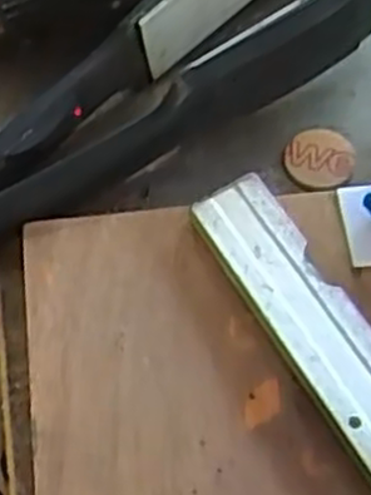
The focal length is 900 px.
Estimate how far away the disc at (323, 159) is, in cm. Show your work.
Edge pixels: (281, 160), (355, 160)
Actual size ≈ 3.6 cm
Apparent size = 355 − 281 = 74 px
Depth = focal length × actual size / apparent size = 900 × 3.6 / 74 = 43.8 cm
